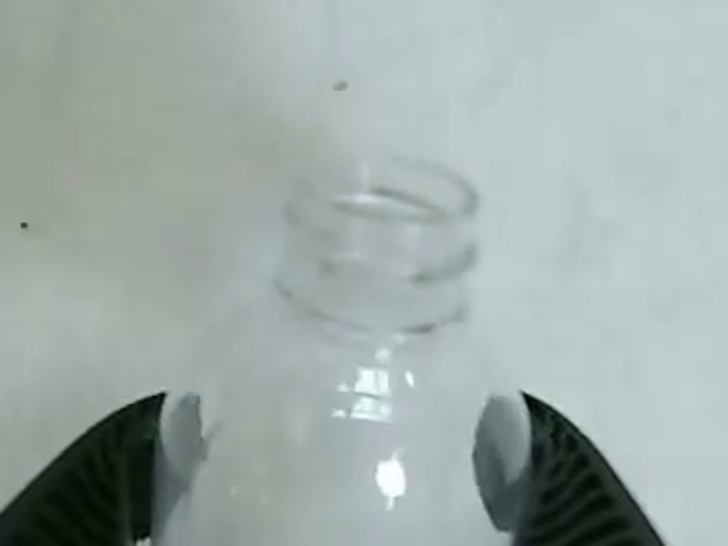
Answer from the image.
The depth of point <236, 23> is 14.6 cm.
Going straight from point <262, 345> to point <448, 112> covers 4.8 cm.
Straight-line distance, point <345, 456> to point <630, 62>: 7.7 cm.
